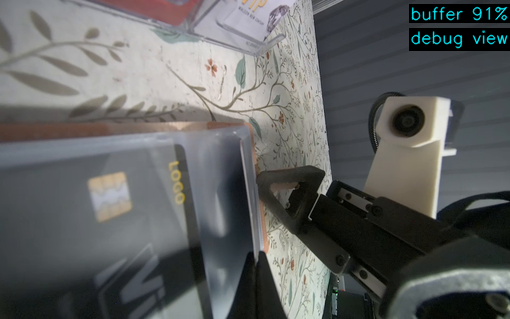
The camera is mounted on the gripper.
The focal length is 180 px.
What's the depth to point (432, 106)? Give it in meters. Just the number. 0.117
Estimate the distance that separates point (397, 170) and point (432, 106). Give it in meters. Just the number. 0.045
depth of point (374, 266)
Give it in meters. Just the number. 0.130
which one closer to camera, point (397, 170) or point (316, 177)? point (397, 170)
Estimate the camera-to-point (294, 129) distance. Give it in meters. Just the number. 0.273
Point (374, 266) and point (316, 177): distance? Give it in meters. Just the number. 0.076
